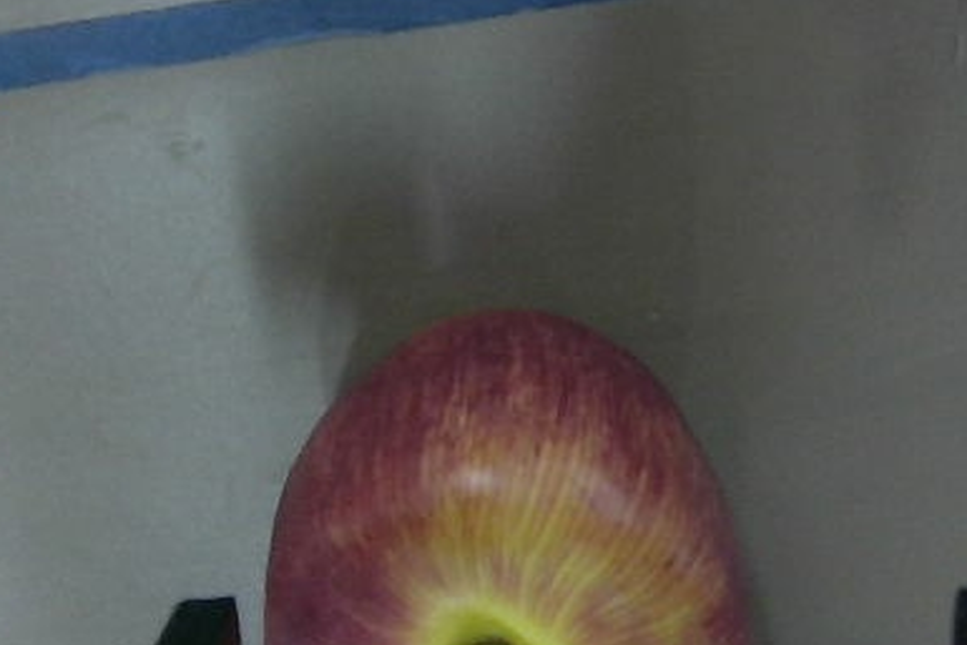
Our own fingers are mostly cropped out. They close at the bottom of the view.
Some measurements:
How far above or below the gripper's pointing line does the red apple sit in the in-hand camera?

A correction of 0.003 m up.

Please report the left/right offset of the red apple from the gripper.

0.011 m left, approximately.

